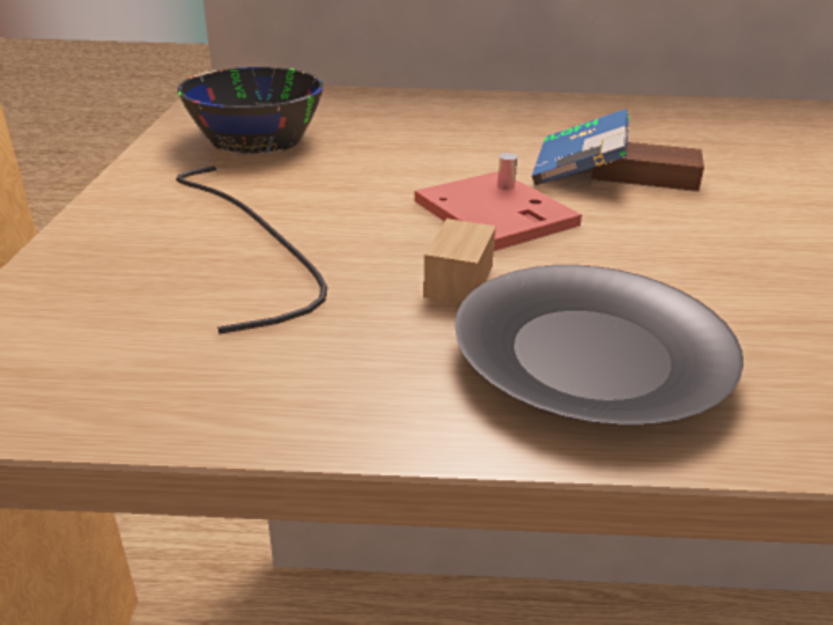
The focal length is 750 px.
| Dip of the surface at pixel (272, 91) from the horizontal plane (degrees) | 65 degrees |
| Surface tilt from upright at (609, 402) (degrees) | 68 degrees |
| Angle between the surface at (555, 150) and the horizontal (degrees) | 26 degrees |
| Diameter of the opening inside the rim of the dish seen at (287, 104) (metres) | 0.12 metres |
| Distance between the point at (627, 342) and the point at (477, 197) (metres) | 0.19 metres |
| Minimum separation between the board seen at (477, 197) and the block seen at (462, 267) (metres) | 0.02 metres |
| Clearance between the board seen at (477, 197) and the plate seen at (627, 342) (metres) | 0.05 metres |
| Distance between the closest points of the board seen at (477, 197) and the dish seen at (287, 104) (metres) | 0.13 metres |
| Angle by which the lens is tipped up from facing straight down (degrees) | 58 degrees |
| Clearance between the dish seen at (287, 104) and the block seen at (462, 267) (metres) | 0.21 metres |
